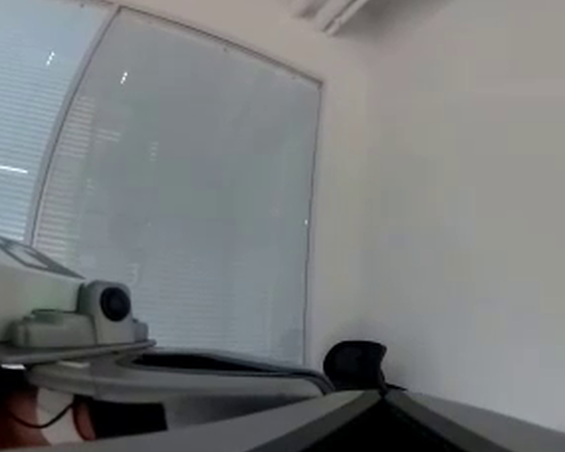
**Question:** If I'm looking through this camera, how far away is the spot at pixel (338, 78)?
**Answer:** About 1789 millimetres.

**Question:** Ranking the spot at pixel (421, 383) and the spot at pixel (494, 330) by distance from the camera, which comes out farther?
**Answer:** The spot at pixel (421, 383).

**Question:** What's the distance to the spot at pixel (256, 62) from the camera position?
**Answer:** About 1603 millimetres.

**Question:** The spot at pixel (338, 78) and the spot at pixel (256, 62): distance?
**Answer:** About 521 millimetres.

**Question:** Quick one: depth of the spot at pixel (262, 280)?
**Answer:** About 1431 millimetres.

